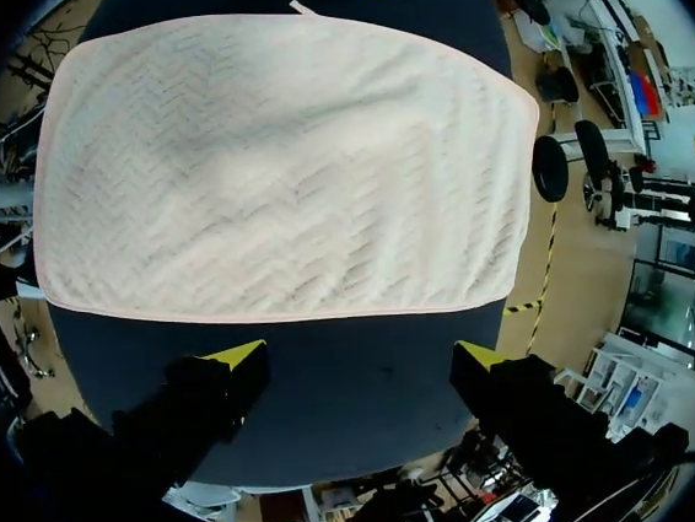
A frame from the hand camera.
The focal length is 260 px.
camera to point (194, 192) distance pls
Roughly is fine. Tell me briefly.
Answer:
From the viewpoint of this photo, point (194, 192) is 21 centimeters away.
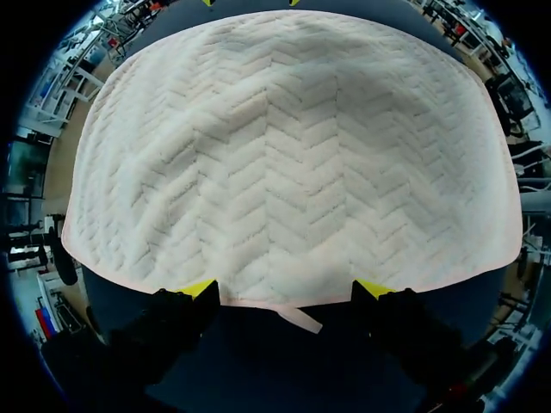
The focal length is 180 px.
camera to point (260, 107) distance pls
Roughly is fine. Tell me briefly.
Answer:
From the viewpoint of this photo, point (260, 107) is 12 centimeters away.
